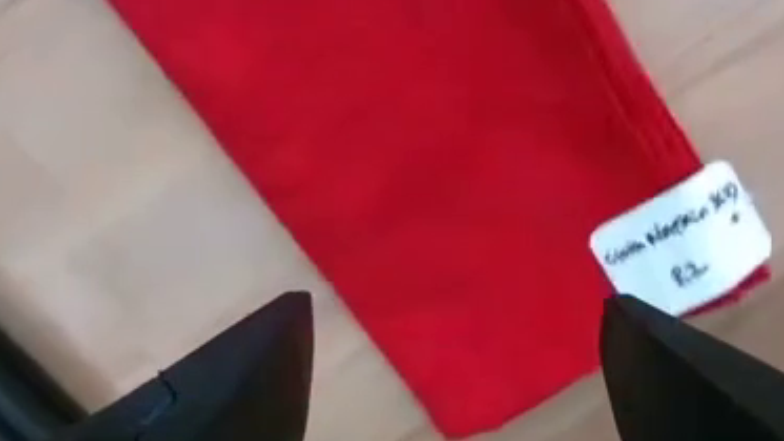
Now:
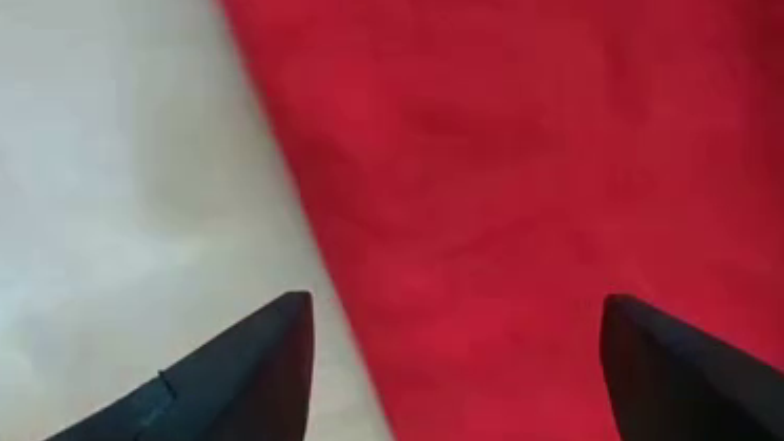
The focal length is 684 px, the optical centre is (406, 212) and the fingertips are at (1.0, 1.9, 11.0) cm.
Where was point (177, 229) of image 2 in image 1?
[145, 168]
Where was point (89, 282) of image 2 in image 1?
[102, 217]
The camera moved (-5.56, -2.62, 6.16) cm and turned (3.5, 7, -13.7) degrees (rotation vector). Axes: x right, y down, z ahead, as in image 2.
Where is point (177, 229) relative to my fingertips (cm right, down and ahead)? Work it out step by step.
Match in image 1: (145, 168)
Lens distortion: small
With the camera's turn undone = (145, 168) rotated by (-3.5, -7, 13.7) degrees = (61, 134)
Disparity in x = 61 - 177 = -116 px
Pixels from centre = 61 - 406 = -345 px
Depth = (focal length * move right - pixels from centre * move ahead) / disparity = (684 * (-5.56) - (-345) * 6.16) / (-116) = (-3803.04 - (-2125.2)) / (-116) = -1677.84 / (-116) = 14.5 cm
Right of the camera = (x - centre x) * depth / focal length = (177 - 406) * 14.5 / 684 = -4.9 cm
Down from the camera = (y - centre y) * depth / focal length = (229 - 212) * 14.5 / 684 = 0.4 cm
Offset = (right, down, depth) - fingertips = (-4.9, 0.4, 14.5) - (1.0, 1.9, 11.0) = (-5.9, -1.5, 3.5) cm
Between the fingers? no
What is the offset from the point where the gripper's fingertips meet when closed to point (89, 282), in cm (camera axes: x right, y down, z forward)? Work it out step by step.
Match in image 1: (102, 217)
Lens distortion: small
With the camera's turn undone = (102, 217) rotated by (-3.5, -7, 13.7) degrees = (0, 173)
Disparity in y = 173 - 282 = -109 px
Pixels from centre = 173 - 212 = -39 px
Depth = (focal length * move down - pixels from centre * move ahead) / disparity = (684 * (-2.62) - (-39) * 6.16) / (-109) = (-1792.08 - (-240.24)) / (-109) = -1551.84 / (-109) = 14.2 cm
Right of the camera = (x - centre x) * depth / focal length = (89 - 406) * 14.2 / 684 = -6.6 cm
Down from the camera = (y - centre y) * depth / focal length = (282 - 212) * 14.2 / 684 = 1.5 cm
Offset = (right, down, depth) - fingertips = (-6.6, 1.5, 14.2) - (1.0, 1.9, 11.0) = (-7.6, -0.4, 3.2) cm
Between the fingers? no
